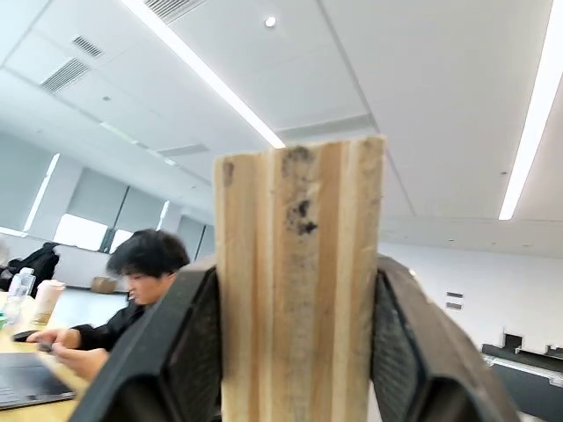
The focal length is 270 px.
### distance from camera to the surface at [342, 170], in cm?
Roughly 6.8 cm

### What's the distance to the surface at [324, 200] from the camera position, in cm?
Roughly 6.9 cm

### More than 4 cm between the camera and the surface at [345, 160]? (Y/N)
Y

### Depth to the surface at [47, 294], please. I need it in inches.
Roughly 42.9 in

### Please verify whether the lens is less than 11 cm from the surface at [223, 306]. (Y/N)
Y

